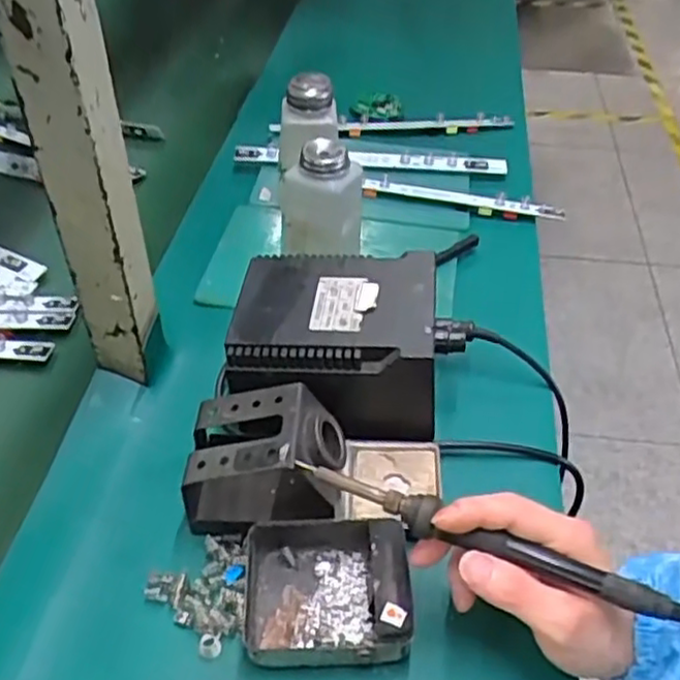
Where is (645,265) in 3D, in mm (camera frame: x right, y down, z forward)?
(748, -183, 1775)

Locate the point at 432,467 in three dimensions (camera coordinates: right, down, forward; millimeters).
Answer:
(62, 85, 484)

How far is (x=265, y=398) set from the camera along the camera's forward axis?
0.46 metres

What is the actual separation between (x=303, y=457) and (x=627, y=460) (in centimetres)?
112.0

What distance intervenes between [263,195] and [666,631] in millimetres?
526

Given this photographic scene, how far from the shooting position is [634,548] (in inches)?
49.00

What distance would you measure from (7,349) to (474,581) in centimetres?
40.6

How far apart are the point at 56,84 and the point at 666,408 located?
53.52 inches

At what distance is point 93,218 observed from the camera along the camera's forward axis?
0.45 m

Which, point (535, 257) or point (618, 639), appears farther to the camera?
point (535, 257)

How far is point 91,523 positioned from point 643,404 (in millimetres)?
1247

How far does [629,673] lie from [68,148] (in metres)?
0.42

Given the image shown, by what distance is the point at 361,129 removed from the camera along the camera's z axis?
2.722 ft

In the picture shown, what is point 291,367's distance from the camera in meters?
0.47

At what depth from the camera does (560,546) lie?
1.199 ft

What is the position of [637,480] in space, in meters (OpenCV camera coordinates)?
(0.554, 0.261, 1.352)

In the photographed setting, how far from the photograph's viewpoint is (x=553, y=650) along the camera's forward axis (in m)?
0.36

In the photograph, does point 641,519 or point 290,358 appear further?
point 641,519

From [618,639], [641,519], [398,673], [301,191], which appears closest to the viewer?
[618,639]

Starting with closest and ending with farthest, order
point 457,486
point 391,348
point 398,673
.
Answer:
point 398,673 < point 391,348 < point 457,486

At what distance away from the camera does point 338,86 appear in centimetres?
89.0

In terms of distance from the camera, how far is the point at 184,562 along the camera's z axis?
0.45m
